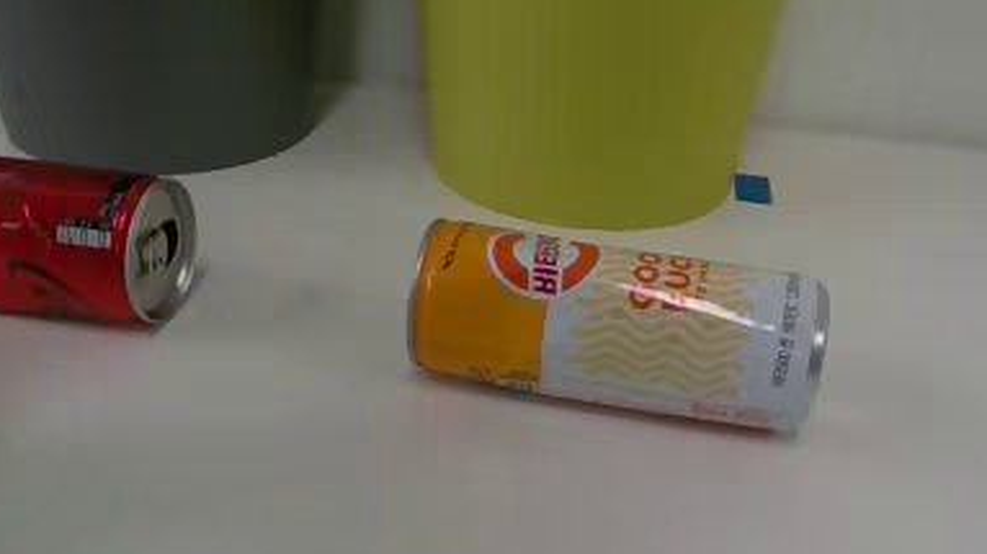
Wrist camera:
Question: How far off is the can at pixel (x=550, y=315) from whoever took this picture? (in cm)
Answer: 32.2 cm

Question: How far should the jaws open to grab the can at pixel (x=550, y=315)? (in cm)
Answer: 5.0 cm

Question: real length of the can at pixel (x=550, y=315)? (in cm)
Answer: 13.1 cm

